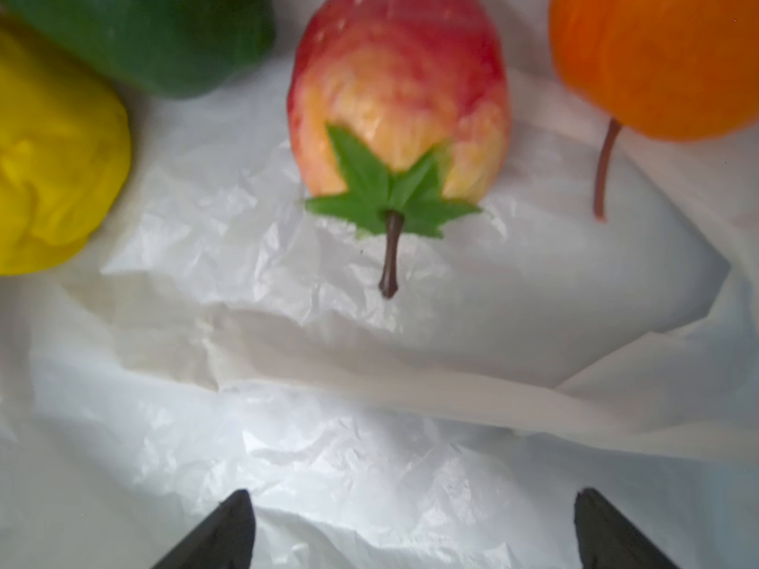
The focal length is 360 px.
**Which side edge of the frame is the plastic bag seen at x=212, y=355 closest to: right or left?
A) right B) left**
B)

**Is there more horizontal room between the bumpy yellow fruit seen at x=18, y=121 and the right edge of the photo than between it and the left edge?
A) no B) yes**
B)

**Would the centre of the photo get closer to the plastic bag seen at x=212, y=355 if the plastic bag seen at x=212, y=355 were nudged slightly rightward?
A) yes B) no**
A)

